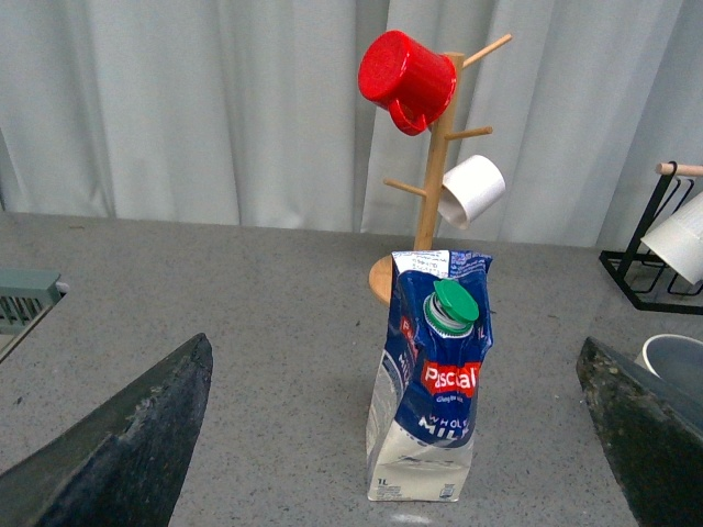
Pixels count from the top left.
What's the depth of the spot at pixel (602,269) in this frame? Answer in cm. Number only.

66.8

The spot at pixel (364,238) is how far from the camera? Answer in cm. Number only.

70.0

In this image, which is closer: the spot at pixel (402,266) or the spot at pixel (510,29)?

spot at pixel (402,266)

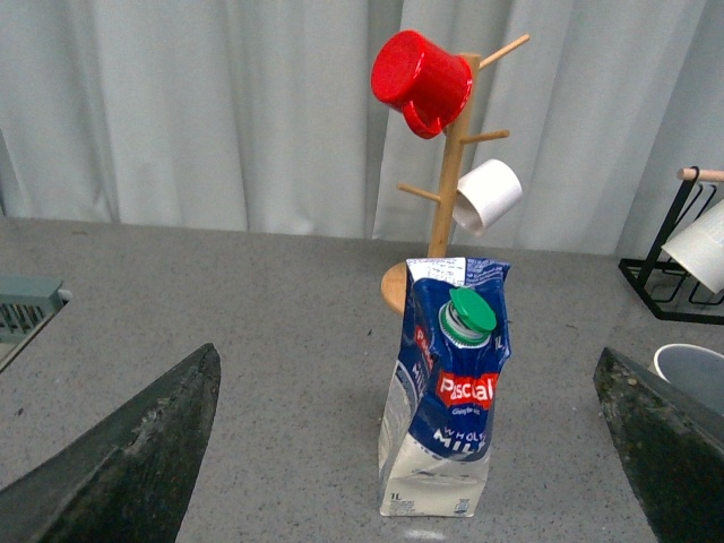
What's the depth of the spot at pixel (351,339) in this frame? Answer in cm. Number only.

51.9

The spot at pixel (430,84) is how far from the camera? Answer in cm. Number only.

39.7

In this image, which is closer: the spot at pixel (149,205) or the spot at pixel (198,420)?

spot at pixel (198,420)

